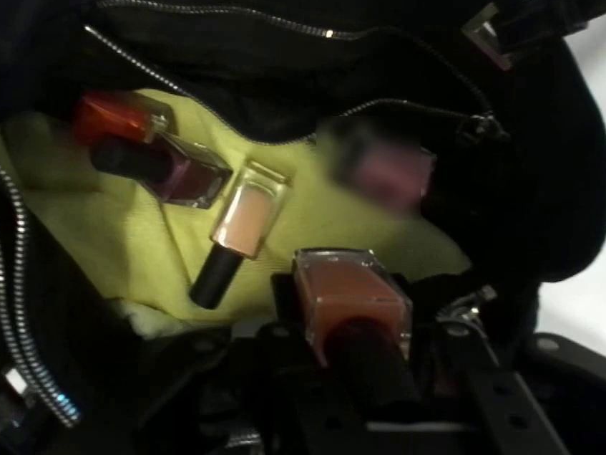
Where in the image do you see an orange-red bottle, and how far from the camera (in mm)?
[109, 120], 247 mm

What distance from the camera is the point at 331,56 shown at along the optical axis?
0.229 m

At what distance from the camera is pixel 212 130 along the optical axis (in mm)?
270

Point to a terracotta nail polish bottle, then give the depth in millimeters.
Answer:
[350,289], 142 millimeters

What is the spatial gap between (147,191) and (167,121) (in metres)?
0.043

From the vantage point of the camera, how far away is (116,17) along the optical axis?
0.200 m

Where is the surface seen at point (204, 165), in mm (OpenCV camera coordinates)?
(-48, -30, 251)

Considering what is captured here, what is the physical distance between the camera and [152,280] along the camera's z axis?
0.893 ft

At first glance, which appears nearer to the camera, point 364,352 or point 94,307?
point 364,352

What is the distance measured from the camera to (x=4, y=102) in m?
0.185

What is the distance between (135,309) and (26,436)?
80mm

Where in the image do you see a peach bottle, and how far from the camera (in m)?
(245, 220), 0.260 m

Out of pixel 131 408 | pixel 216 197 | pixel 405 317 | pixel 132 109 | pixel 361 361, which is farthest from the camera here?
pixel 216 197

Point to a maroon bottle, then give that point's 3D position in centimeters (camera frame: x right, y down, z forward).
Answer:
[194,180], at (-5.2, -2.3, 24.9)

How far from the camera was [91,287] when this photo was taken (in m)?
0.232

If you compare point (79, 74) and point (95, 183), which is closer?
point (79, 74)

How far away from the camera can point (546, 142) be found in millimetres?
225

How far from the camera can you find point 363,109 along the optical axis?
25.2cm

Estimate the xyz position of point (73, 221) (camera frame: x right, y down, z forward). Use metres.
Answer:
(-0.116, -0.003, 0.255)

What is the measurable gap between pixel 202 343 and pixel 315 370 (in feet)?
0.092

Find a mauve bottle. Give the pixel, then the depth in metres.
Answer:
[391,170], 0.257 metres

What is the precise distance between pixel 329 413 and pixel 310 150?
0.191 m
